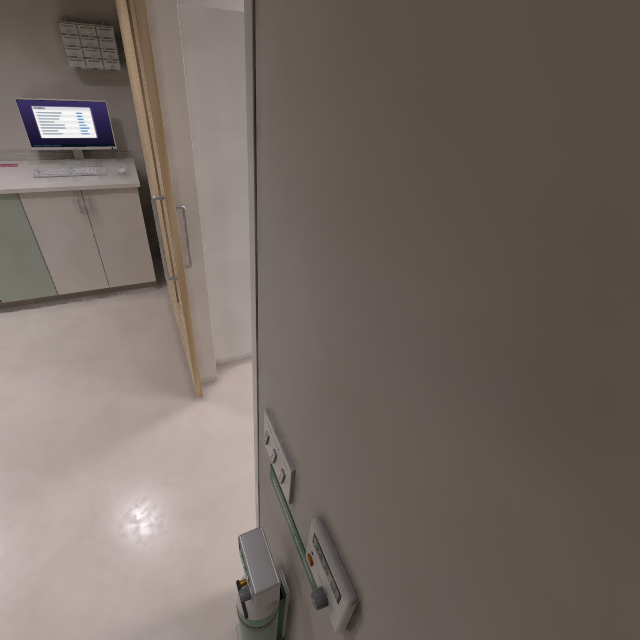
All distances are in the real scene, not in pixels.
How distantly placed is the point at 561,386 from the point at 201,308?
2.058m

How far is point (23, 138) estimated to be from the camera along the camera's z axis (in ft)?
8.834

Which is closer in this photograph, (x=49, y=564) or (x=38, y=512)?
(x=49, y=564)

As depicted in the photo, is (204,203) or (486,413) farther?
(204,203)

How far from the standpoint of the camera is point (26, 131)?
2552 mm

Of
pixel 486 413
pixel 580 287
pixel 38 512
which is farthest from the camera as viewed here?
pixel 38 512

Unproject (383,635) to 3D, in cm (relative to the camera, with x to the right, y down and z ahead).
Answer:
(7.5, 37.2, 44.1)

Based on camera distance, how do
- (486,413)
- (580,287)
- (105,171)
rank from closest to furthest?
1. (580,287)
2. (486,413)
3. (105,171)

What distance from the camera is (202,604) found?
151.0cm

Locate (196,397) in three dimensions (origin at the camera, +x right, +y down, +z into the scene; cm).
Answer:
(-76.8, 48.2, 232.6)

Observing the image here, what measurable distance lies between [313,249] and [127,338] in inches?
104.98

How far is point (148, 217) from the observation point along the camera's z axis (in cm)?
337.6

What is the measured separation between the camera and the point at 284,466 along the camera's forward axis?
2.263 ft

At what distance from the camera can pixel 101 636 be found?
4.609ft

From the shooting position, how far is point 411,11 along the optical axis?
0.217 m

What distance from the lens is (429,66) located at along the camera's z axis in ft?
0.699

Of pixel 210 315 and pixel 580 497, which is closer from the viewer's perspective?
pixel 580 497

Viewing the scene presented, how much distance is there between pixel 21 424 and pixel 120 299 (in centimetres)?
122.0

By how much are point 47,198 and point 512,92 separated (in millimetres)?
3044

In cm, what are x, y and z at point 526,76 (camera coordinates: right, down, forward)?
(9.1, -10.7, 16.5)

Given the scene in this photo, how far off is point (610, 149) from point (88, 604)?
205.9 centimetres

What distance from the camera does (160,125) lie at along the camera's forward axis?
54.58 inches

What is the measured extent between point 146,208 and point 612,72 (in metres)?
3.699
